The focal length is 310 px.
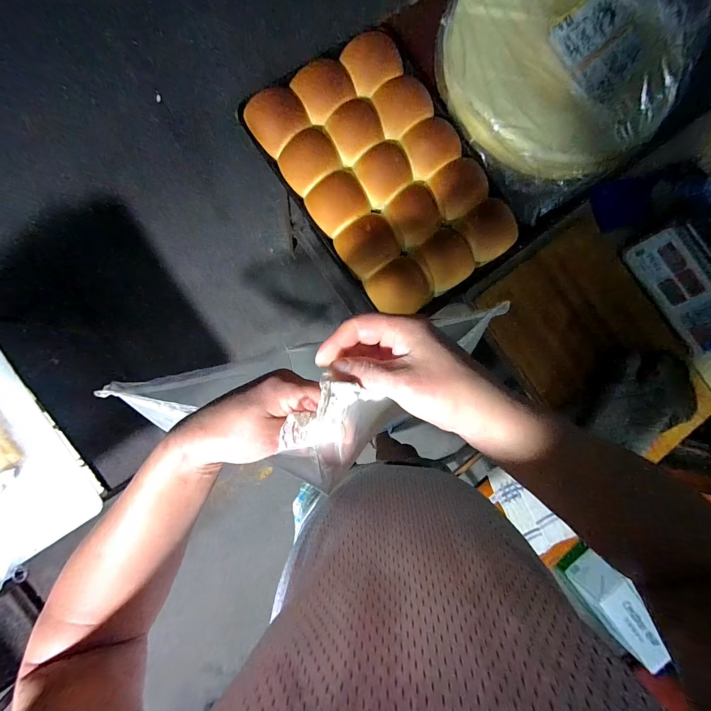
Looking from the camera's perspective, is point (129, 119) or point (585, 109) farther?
point (129, 119)

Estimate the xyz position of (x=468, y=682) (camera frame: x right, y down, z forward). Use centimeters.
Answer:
(6.5, 18.9, 17.8)

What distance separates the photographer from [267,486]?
4.894ft

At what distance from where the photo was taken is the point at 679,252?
0.692 m

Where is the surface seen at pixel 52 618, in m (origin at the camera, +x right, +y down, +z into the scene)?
(-0.255, 0.221, 0.258)

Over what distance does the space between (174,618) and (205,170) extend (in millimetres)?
1962

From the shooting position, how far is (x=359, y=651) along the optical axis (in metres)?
0.209

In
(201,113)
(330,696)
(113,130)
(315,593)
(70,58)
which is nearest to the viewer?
(330,696)

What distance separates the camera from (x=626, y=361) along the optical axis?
688mm

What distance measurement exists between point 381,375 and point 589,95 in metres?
0.952

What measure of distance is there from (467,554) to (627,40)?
44.90 inches

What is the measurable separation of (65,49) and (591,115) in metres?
1.515

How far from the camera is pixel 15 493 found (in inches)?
25.15

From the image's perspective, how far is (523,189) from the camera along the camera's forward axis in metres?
0.699

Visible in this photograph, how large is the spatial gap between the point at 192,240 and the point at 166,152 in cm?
34.9

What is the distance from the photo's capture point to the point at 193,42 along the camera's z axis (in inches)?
45.60

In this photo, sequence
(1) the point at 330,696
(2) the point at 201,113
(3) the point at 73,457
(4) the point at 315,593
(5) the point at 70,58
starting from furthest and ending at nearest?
1. (2) the point at 201,113
2. (5) the point at 70,58
3. (3) the point at 73,457
4. (4) the point at 315,593
5. (1) the point at 330,696

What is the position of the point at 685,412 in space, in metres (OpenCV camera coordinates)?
(0.793, 0.136, 0.738)

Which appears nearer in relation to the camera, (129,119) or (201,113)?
(129,119)

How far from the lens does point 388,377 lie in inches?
8.63

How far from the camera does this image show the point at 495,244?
0.694 m

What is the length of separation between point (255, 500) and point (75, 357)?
94.8 cm

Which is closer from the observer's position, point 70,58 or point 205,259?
point 70,58
